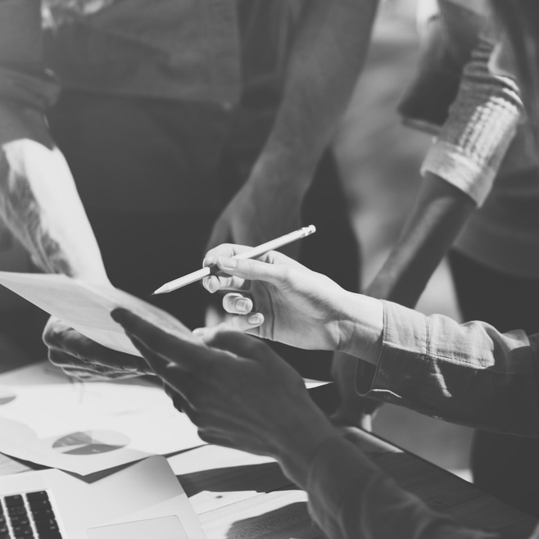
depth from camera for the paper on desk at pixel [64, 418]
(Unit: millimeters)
approximately 1229 mm
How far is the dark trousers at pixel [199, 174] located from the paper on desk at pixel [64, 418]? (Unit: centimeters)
approximately 41.8 cm
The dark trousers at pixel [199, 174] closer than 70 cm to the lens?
nope
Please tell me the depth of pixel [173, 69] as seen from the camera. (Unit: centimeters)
approximately 144.1 cm
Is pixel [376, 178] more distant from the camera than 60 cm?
yep
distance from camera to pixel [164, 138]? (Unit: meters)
approximately 1.485 m
